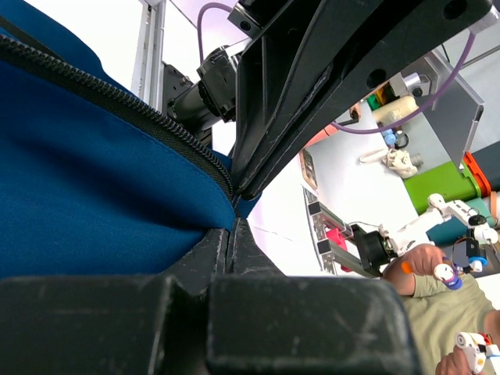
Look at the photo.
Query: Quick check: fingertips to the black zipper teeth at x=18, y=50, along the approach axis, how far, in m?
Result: 0.011 meters
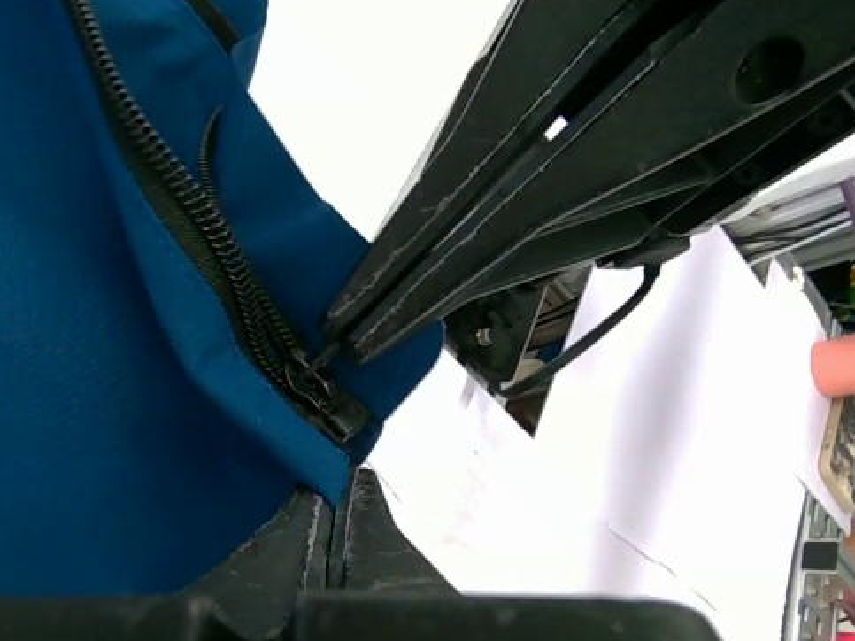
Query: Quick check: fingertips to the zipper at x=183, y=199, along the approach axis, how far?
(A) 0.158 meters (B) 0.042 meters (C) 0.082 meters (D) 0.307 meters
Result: (B)
